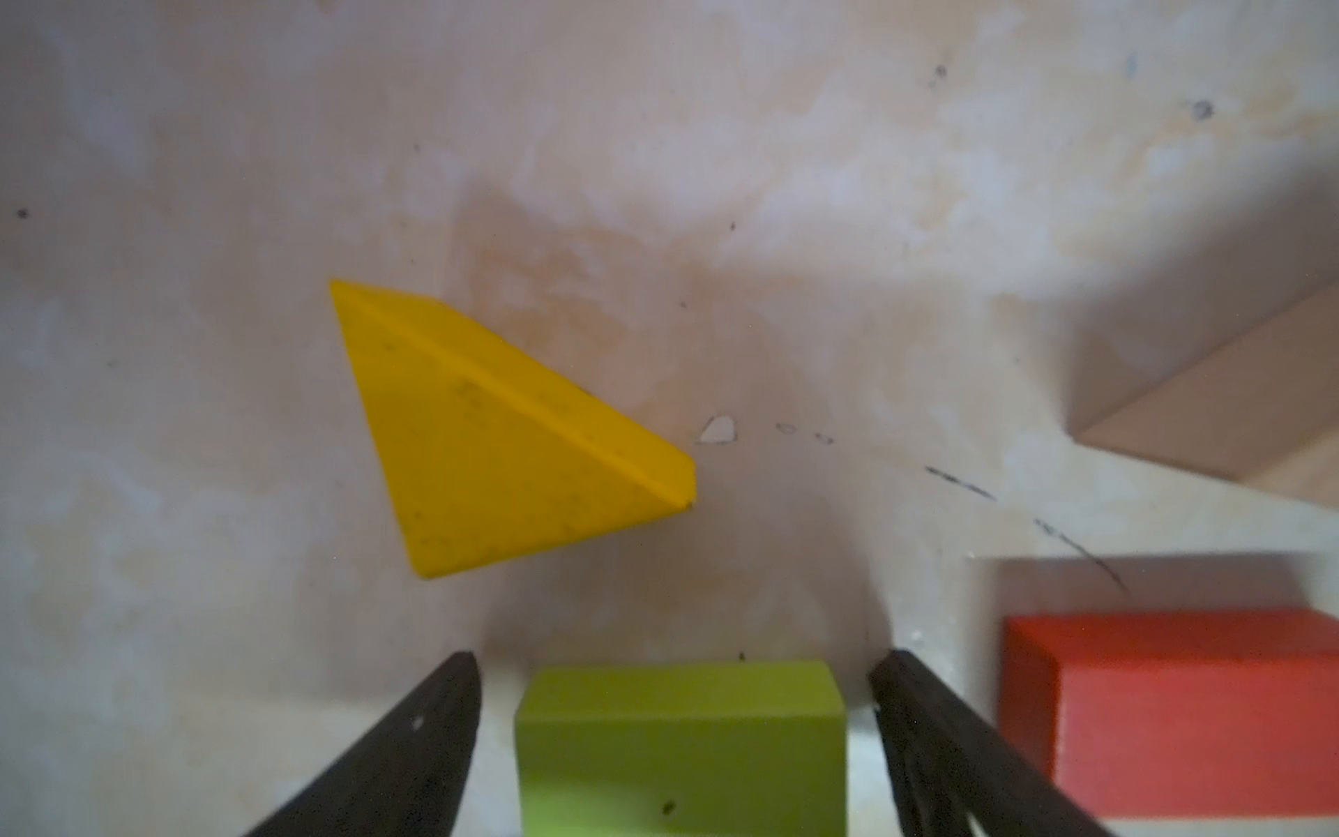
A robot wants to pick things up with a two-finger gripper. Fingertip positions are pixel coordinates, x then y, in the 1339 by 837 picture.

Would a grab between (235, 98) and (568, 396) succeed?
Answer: No

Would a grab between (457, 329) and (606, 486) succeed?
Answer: No

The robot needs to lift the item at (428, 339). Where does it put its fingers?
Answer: [[513, 174], [555, 644]]

